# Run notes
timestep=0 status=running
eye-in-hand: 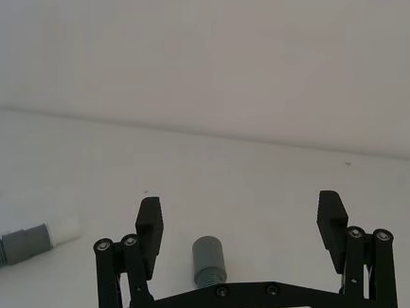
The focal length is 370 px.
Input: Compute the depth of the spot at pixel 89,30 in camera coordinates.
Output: Roughly 542 millimetres from the viewpoint.
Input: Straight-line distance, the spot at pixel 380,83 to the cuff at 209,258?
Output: About 338 millimetres, straight-line.
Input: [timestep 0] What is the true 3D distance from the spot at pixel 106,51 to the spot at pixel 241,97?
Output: I'd say 214 millimetres.
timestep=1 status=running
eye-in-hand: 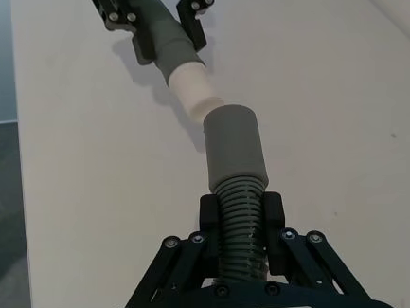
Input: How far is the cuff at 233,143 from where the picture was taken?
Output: It's roughly 169 millimetres from the lens.
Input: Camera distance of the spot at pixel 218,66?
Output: Maybe 355 millimetres.
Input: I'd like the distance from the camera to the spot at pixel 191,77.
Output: Close to 194 millimetres.
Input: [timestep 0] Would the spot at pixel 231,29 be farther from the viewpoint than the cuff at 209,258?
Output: yes
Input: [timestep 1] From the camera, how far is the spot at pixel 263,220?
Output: Estimated at 159 millimetres.
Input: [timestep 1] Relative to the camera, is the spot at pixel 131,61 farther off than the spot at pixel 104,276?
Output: yes
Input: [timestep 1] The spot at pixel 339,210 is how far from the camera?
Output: About 282 millimetres from the camera.
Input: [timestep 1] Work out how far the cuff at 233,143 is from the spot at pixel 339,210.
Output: They're about 152 millimetres apart.
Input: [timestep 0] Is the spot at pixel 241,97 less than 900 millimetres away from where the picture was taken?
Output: yes
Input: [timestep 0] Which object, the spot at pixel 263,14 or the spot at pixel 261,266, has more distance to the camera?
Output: Probably the spot at pixel 263,14.
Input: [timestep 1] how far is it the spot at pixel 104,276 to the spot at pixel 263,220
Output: The distance is about 119 millimetres.
